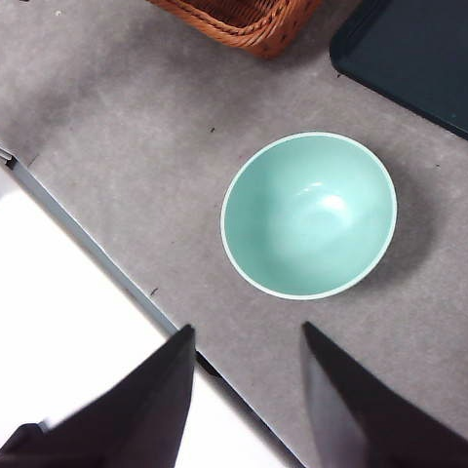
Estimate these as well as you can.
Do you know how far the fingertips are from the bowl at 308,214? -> ~9.4 inches
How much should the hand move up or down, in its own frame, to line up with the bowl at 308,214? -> 1.6 inches down
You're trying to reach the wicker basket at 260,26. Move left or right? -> right
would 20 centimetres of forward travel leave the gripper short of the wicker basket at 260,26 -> yes
